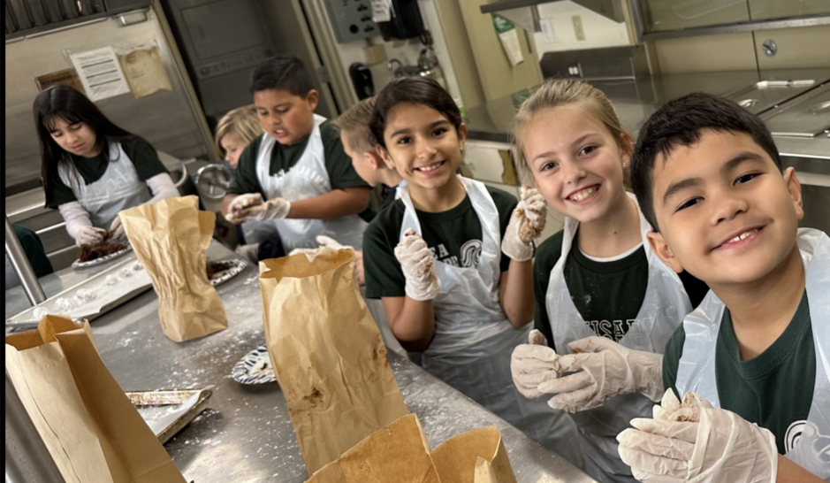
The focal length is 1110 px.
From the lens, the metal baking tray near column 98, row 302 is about 244.9 cm away.
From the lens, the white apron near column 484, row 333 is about 227.9 cm away.
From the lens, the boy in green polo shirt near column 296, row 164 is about 310.9 cm away.
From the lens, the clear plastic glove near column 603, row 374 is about 182.9 cm away.
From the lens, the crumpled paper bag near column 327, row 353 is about 163.3 cm away.
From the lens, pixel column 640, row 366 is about 184.5 cm away.
